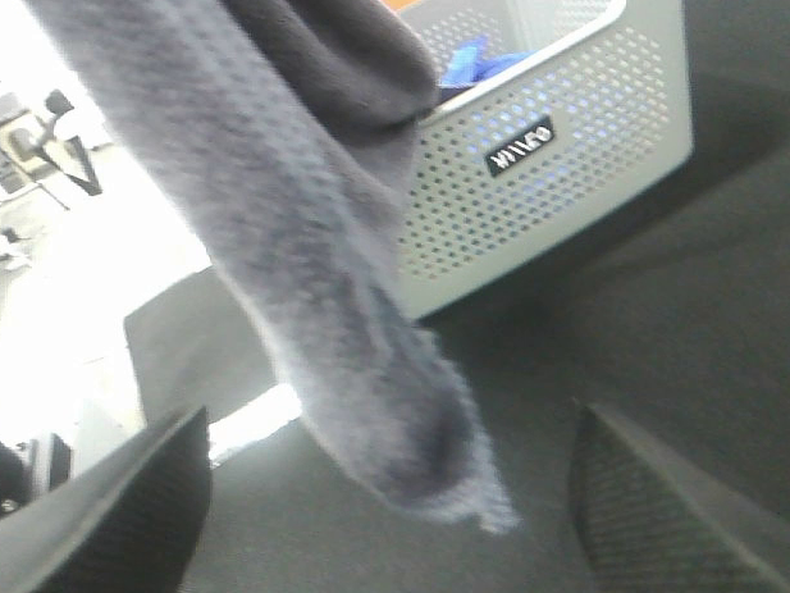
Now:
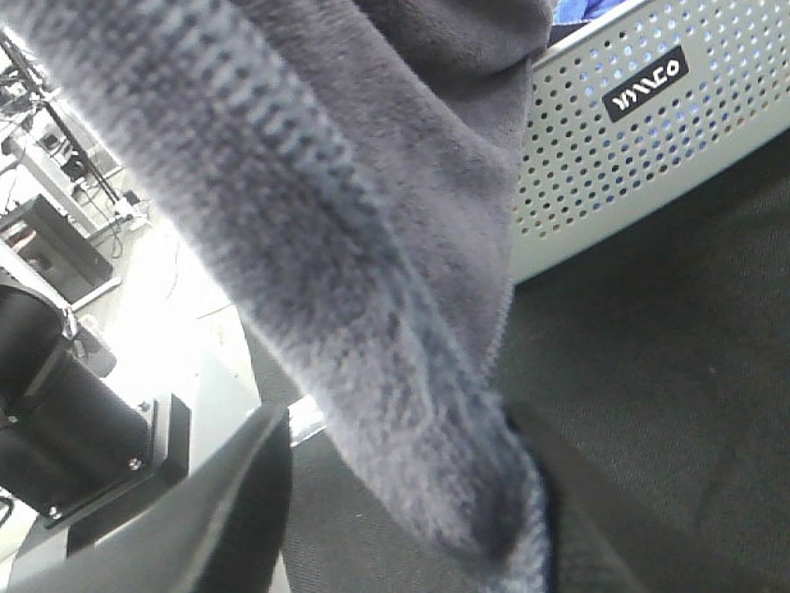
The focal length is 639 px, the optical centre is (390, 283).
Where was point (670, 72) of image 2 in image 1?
[539, 137]
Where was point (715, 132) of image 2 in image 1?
[578, 191]
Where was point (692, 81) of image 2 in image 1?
[558, 146]
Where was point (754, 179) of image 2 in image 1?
[612, 234]
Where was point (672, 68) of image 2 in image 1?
[541, 133]
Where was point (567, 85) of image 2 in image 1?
[453, 142]
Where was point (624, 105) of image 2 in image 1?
[502, 163]
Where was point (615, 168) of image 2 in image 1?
[494, 219]
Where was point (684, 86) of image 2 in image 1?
[552, 150]
